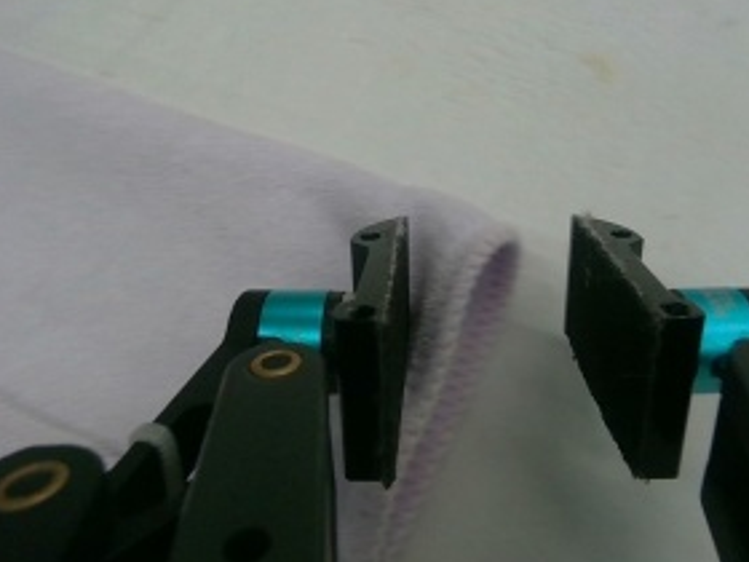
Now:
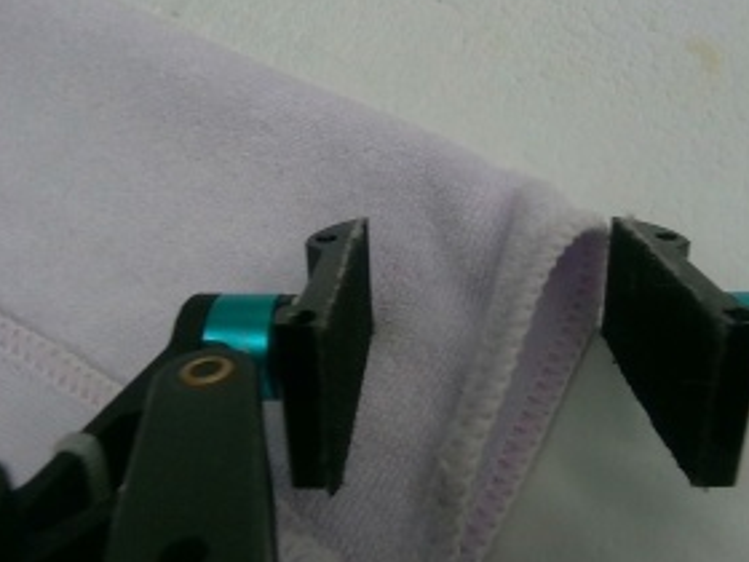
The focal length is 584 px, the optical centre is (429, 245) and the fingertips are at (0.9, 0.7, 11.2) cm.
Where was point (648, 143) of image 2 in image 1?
[548, 152]
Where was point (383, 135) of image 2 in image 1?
[298, 166]
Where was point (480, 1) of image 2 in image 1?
[389, 37]
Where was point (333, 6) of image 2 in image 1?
[254, 55]
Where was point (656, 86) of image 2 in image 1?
[554, 99]
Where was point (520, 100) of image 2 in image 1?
[428, 123]
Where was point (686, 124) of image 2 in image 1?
[583, 131]
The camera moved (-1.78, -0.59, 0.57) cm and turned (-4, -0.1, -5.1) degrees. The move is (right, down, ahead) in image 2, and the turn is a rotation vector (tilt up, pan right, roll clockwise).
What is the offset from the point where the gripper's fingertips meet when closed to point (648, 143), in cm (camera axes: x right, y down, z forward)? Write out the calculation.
Same point in image 1: (548, 152)
Lens distortion: small
Corrected for the turn = (548, 152) rotated by (4, 0.1, 5.1) degrees = (560, 121)
Parallax in x = 560 − 648 = -88 px
Pixels from centre = 560 − 429 = 131 px
Depth = (focal length × move right − pixels from centre × move ahead) / parallax = (584 × (-1.78) − 131 × 0.57) / (-88) = (-1039.52 − 74.67) / (-88) = -1114.19 / (-88) = 12.7 cm
Right of the camera = (x − centre x) × depth / focal length = (648 − 429) × 12.7 / 584 = 4.8 cm
Down from the camera = (y − centre y) × depth / focal length = (143 − 245) × 12.7 / 584 = -2.2 cm
Offset = (right, down, depth) − fingertips = (4.8, -2.2, 12.7) − (0.9, 0.7, 11.2) = (3.9, -2.9, 1.5) cm
Between the fingers? no
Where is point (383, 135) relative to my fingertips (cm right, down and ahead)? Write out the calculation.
Same point in image 1: (298, 166)
Lens distortion: small
Corrected for the turn = (298, 166) rotated by (4, 0.1, 5.1) degrees = (307, 113)
Parallax in x = 307 − 383 = -76 px
Pixels from centre = 307 − 429 = -122 px
Depth = (focal length × move right − pixels from centre × move ahead) / parallax = (584 × (-1.78) − (-122) × 0.57) / (-76) = (-1039.52 − (-69.54)) / (-76) = -969.98 / (-76) = 12.8 cm
Right of the camera = (x − centre x) × depth / focal length = (383 − 429) × 12.8 / 584 = -1.0 cm
Down from the camera = (y − centre y) × depth / focal length = (135 − 245) × 12.8 / 584 = -2.4 cm
Offset = (right, down, depth) − fingertips = (-1.0, -2.4, 12.8) − (0.9, 0.7, 11.2) = (-1.9, -3.1, 1.6) cm
Between the fingers? no
